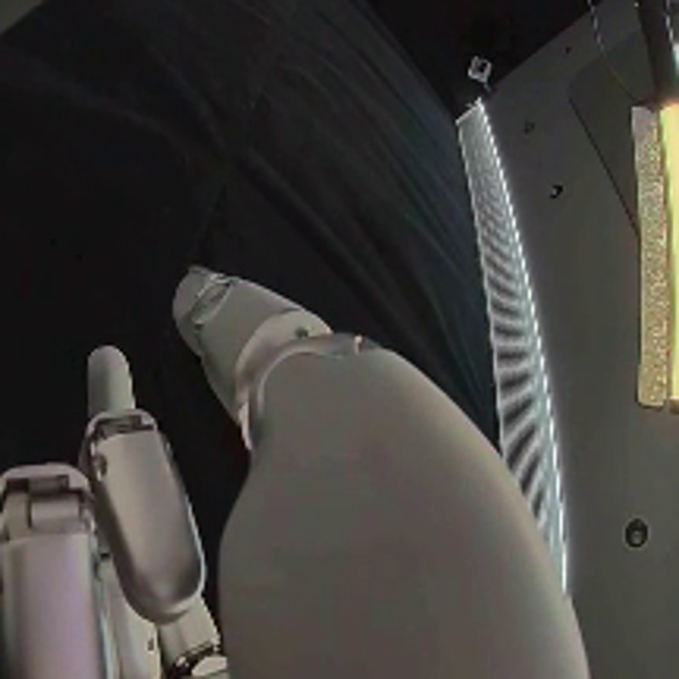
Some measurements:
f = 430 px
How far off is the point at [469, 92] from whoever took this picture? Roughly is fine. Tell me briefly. The depth is 3.2 m.
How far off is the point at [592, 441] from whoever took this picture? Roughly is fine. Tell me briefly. The depth is 1.5 m.
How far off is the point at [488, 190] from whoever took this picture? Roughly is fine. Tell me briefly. The depth is 2.5 m.
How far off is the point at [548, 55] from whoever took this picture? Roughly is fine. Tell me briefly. The depth is 2.7 m.
